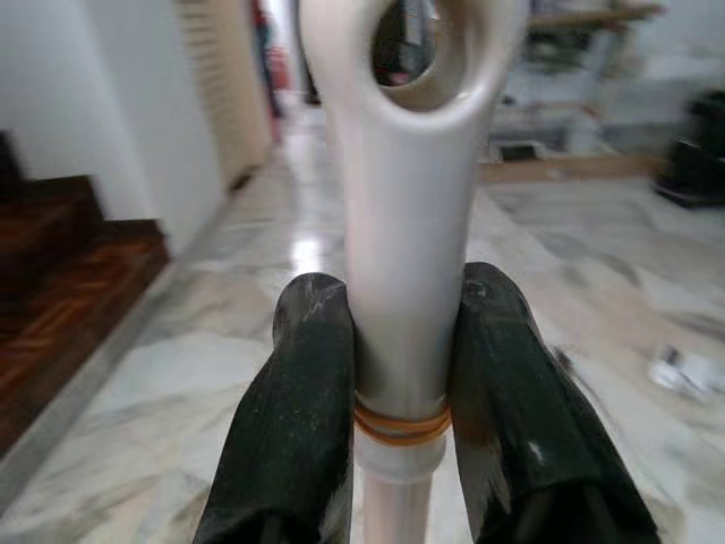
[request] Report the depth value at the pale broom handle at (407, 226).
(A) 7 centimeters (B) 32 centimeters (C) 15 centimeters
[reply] (A) 7 centimeters
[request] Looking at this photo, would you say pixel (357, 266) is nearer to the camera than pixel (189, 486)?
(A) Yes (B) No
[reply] (A) Yes
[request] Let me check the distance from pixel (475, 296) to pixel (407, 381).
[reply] 2 centimeters.
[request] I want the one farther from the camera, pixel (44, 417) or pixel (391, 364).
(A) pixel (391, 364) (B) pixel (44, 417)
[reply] (B) pixel (44, 417)
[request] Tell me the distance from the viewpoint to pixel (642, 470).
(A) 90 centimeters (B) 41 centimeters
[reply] (A) 90 centimeters
